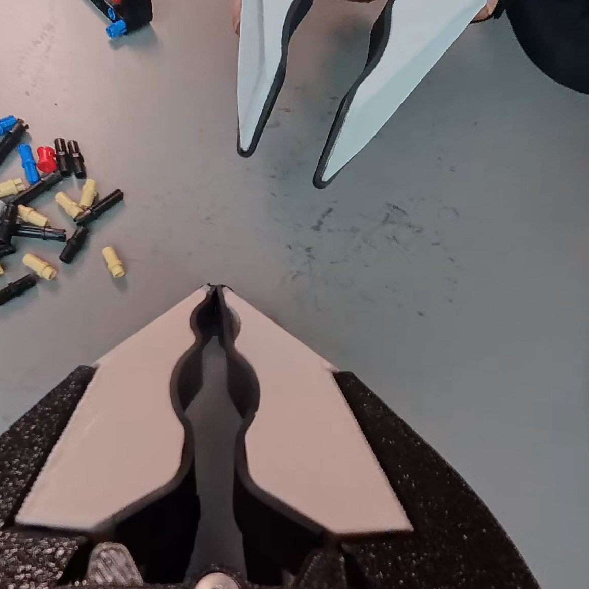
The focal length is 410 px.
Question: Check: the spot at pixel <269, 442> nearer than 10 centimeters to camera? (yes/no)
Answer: Yes

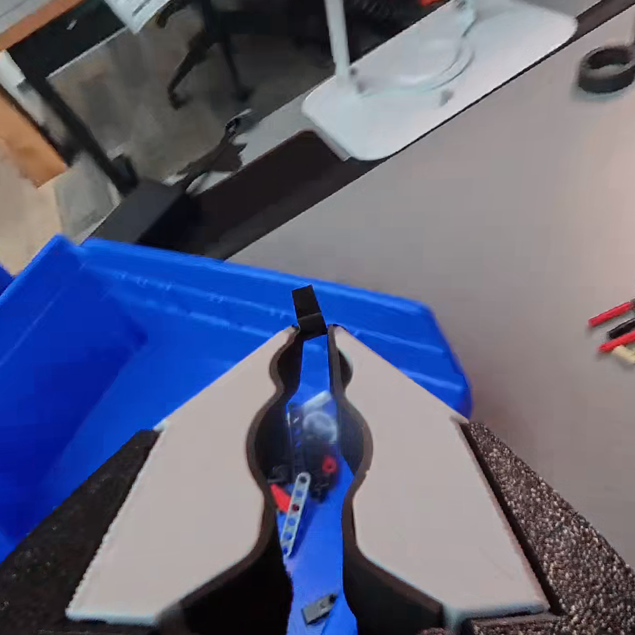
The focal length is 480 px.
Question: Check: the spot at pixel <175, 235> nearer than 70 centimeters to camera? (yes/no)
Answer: Yes

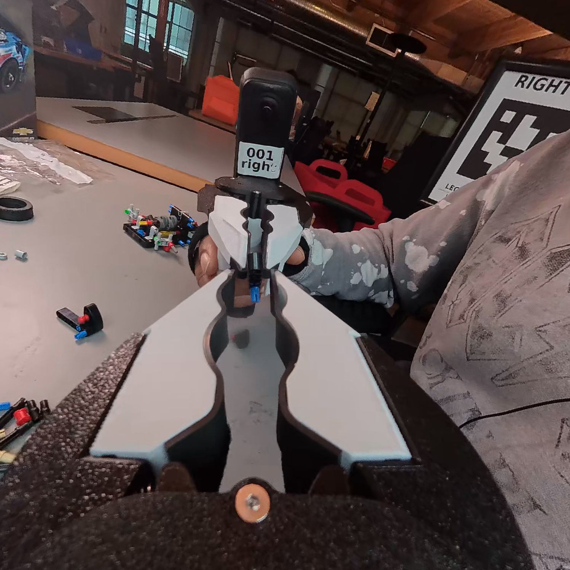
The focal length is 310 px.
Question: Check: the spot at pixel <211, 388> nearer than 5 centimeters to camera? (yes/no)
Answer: No

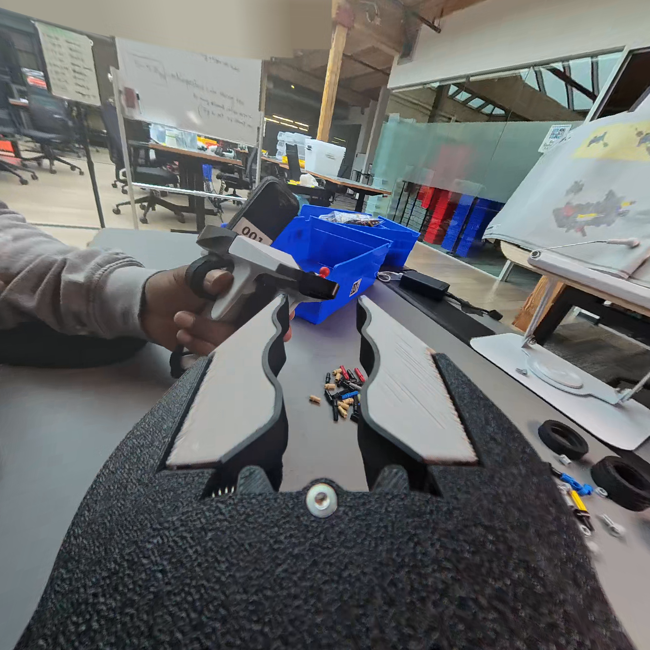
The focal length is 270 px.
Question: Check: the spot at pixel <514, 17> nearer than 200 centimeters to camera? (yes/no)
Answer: No

